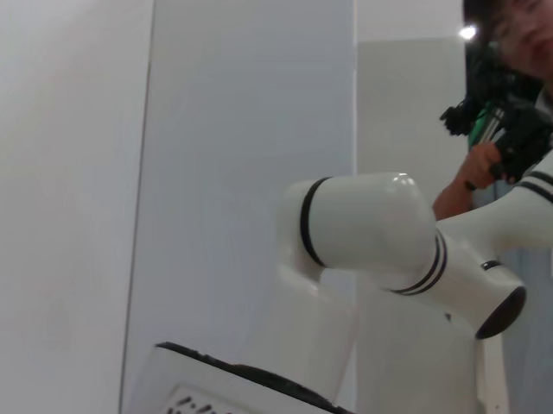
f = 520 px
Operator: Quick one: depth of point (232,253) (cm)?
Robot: 89.2
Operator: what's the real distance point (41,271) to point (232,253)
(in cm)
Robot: 32.4
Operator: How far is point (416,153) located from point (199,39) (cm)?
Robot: 115.0
